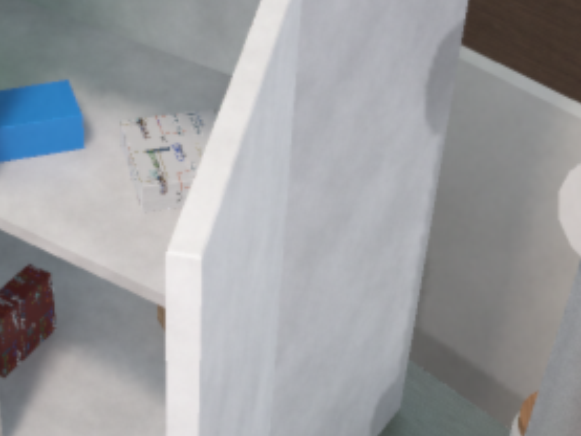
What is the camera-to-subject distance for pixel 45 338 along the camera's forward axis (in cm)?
123.0

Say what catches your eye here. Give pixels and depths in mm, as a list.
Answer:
- block (22,122): 979 mm
- box (164,156): 967 mm

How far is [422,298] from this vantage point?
1.55m

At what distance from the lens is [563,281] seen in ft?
4.53

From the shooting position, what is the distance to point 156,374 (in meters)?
1.21

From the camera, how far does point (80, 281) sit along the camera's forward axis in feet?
4.26

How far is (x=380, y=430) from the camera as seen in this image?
1.18m

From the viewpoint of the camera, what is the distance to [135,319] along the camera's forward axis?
126.1cm
